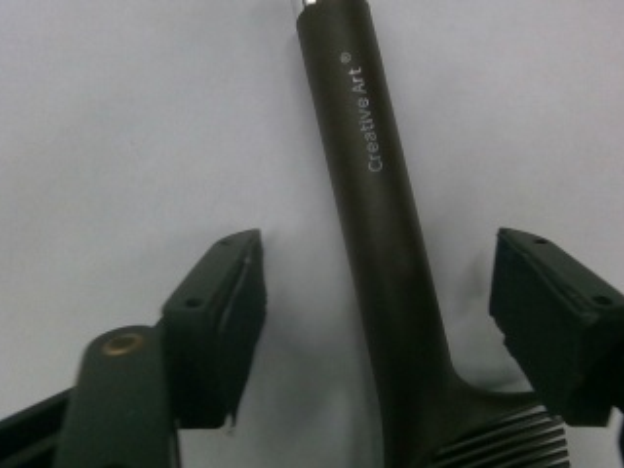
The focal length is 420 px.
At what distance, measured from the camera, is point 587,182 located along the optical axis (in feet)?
0.386

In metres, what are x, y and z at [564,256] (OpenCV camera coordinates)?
(0.048, 0.004, 0.076)

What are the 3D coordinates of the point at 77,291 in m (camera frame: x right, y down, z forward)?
(-0.058, 0.014, 0.109)

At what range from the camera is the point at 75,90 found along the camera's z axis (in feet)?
0.376

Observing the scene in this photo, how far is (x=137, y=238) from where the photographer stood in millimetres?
111

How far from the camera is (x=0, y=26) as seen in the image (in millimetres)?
116

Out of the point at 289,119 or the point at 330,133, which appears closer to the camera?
the point at 330,133

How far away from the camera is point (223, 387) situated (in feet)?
0.215

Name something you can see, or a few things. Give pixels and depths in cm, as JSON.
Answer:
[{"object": "brush", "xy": [383, 234], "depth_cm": 9.1}]

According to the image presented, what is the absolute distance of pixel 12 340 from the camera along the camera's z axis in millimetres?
107

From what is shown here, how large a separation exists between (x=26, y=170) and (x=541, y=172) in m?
0.139

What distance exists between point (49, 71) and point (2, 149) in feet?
0.077

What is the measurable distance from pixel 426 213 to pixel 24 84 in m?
0.111

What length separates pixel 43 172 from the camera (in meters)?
0.112

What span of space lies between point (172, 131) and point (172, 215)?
0.023 metres

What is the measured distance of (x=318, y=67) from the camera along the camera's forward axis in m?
0.098

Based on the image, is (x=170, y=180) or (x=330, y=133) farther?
(x=170, y=180)

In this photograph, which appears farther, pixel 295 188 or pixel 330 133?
pixel 295 188
